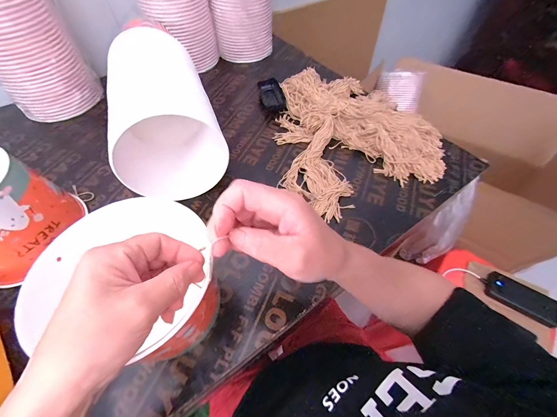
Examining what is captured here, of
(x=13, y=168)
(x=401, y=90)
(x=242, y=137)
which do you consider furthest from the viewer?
(x=401, y=90)

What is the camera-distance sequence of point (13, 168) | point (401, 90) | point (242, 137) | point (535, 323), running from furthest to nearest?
point (401, 90)
point (535, 323)
point (242, 137)
point (13, 168)

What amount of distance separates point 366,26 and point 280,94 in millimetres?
835

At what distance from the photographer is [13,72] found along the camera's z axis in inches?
19.12

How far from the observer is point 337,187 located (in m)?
0.44

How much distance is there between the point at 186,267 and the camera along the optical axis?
0.20 metres

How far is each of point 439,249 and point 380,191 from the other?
335 mm

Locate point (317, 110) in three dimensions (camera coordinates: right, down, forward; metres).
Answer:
(0.083, -0.209, 0.533)

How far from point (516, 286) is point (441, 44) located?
86.6 centimetres

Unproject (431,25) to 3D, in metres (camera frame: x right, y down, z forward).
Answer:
(0.562, -0.674, 0.919)

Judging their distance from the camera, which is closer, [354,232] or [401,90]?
[354,232]

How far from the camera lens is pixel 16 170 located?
1.052 ft

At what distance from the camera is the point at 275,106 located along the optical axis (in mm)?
599

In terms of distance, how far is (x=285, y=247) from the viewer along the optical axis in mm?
188

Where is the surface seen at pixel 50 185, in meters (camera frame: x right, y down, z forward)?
(-0.340, -0.035, 0.373)

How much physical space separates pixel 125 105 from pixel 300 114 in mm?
334

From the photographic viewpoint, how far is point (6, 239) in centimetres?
31.4

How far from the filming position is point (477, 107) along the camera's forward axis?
98.4 centimetres

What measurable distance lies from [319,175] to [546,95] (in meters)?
0.97

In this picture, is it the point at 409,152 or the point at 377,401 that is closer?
the point at 377,401

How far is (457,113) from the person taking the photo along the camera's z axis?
3.450 feet

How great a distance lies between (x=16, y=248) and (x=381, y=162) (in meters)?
0.59

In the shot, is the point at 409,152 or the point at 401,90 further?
the point at 401,90
